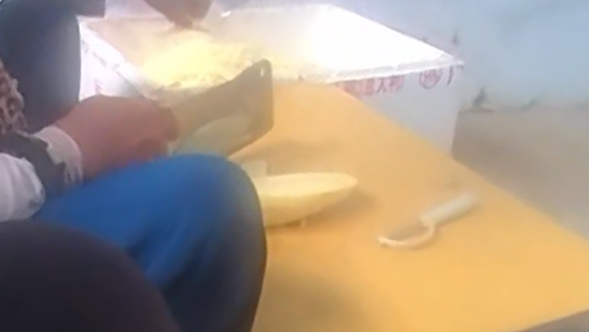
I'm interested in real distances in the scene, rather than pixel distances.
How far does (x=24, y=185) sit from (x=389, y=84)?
0.806 m

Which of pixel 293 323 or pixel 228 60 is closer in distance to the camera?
pixel 293 323

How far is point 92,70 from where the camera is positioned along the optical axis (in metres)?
1.198

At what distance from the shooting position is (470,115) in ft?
5.956

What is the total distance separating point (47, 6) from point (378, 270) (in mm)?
552

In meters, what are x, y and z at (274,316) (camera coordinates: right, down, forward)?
(-0.016, 0.122, 0.620)

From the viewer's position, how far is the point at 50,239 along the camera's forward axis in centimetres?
33.3

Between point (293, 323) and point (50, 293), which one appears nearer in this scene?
point (50, 293)

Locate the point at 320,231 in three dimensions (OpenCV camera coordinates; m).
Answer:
(0.026, 0.064, 0.756)

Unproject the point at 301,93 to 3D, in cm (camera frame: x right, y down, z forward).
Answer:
(1.1, -11.0, 117.2)

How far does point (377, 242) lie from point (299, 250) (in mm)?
79

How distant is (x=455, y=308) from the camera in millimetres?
661

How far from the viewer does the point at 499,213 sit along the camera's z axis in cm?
85.5

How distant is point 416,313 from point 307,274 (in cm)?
10.5

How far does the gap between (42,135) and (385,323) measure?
317mm

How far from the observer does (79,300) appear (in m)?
0.341

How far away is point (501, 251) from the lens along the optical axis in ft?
2.598

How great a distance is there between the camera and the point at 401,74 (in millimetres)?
1239

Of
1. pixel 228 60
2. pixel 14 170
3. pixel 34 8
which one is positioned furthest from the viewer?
pixel 228 60

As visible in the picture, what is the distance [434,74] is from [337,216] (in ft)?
1.946

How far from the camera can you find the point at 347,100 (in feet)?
3.653

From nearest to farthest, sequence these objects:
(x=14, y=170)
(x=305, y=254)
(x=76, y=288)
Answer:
1. (x=76, y=288)
2. (x=14, y=170)
3. (x=305, y=254)

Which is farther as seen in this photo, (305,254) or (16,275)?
(305,254)
